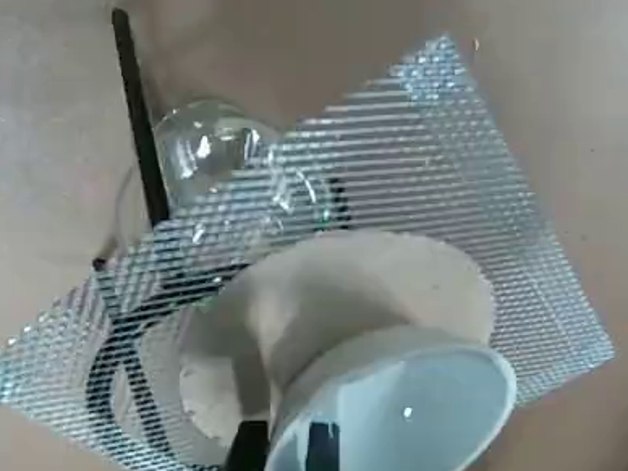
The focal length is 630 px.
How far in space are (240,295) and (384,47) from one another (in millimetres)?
150

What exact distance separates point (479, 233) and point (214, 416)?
0.083 metres

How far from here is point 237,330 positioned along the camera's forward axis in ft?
0.491

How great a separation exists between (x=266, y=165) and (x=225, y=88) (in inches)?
5.16

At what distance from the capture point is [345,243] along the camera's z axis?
14.1 centimetres

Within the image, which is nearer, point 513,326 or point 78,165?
point 513,326

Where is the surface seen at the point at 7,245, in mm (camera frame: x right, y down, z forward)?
(-129, 4, 264)

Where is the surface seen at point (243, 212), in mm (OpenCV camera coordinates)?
(-15, -5, 133)

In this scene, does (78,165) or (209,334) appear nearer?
(209,334)

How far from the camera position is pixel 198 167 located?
24.9 cm

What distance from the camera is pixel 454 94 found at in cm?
12.2

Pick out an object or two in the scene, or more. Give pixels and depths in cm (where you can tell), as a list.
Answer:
- small white crucible [397,407]: 15.9 cm
- square wire gauze [468,180]

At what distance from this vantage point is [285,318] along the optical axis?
149mm

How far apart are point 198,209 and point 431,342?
0.059m

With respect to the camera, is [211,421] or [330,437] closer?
[330,437]

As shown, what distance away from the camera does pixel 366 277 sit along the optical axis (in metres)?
0.148

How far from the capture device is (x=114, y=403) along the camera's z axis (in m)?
0.155

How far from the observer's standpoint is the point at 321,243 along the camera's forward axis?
0.460 ft
